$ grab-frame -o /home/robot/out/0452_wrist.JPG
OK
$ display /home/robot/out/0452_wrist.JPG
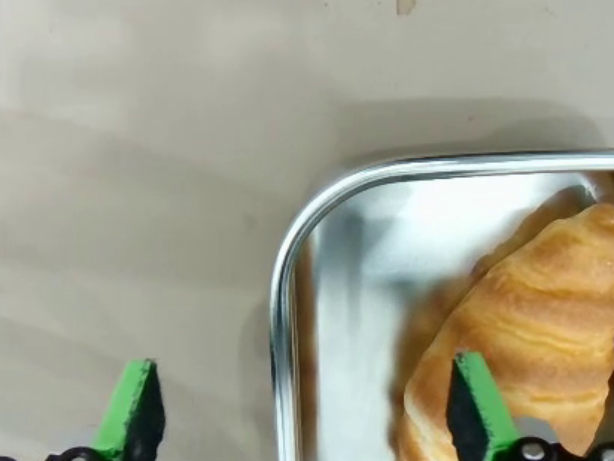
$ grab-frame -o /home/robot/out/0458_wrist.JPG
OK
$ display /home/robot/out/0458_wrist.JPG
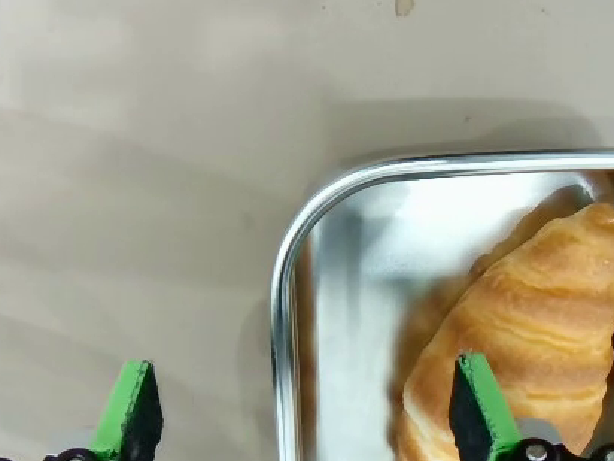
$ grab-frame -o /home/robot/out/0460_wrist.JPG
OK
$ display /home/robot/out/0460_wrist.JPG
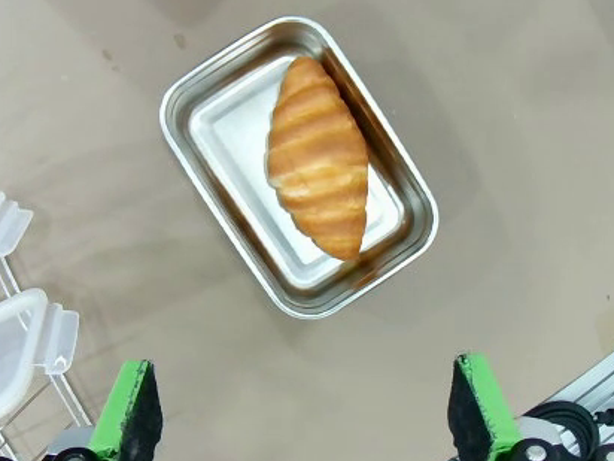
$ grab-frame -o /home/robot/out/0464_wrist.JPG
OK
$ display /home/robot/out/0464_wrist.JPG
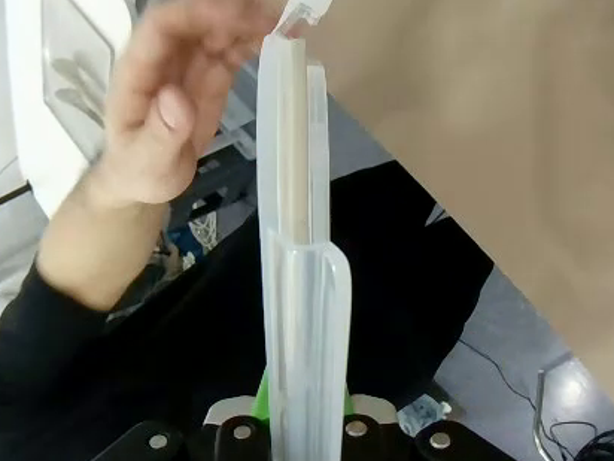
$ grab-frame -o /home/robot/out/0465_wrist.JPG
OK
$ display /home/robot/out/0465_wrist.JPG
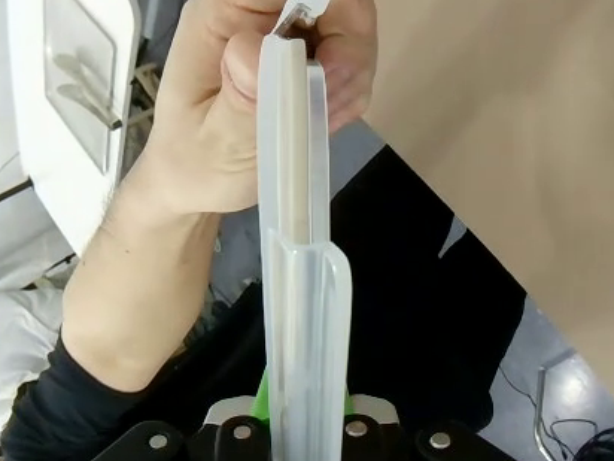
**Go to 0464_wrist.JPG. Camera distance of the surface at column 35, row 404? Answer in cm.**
49.6 cm

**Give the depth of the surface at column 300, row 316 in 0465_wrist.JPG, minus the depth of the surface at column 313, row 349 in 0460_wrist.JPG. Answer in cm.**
-31.4 cm

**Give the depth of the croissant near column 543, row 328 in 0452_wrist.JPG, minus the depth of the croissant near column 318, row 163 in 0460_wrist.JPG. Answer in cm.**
-20.7 cm

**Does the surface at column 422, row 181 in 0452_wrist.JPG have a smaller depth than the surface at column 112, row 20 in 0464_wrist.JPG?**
yep

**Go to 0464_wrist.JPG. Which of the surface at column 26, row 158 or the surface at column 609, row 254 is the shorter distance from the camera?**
the surface at column 609, row 254

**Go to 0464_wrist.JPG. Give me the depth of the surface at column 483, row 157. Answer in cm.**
50.0 cm

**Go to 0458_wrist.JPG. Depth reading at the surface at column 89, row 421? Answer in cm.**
19.2 cm

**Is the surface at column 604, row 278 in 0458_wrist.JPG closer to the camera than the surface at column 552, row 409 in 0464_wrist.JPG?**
yep

